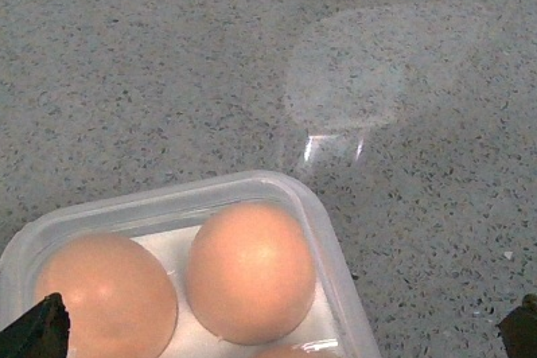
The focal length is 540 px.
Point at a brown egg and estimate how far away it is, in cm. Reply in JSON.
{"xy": [251, 271], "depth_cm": 15.0}
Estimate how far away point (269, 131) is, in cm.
25.5
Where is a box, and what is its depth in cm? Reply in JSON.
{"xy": [158, 197], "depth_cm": 15.4}
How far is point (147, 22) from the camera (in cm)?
29.7
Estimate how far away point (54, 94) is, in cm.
26.4
